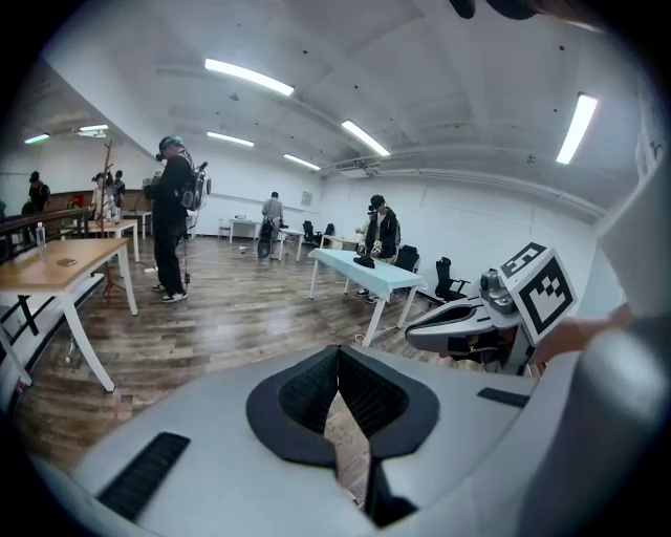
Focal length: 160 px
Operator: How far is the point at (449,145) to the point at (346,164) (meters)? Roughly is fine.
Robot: 3.09 m.
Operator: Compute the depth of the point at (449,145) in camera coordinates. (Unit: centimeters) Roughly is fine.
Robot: 212 cm.
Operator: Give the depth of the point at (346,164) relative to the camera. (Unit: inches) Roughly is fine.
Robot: 175 in.
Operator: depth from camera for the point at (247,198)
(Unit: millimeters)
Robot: 4886 mm.
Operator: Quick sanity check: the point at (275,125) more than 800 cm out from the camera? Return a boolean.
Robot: False
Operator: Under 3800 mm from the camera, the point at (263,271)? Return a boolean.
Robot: True
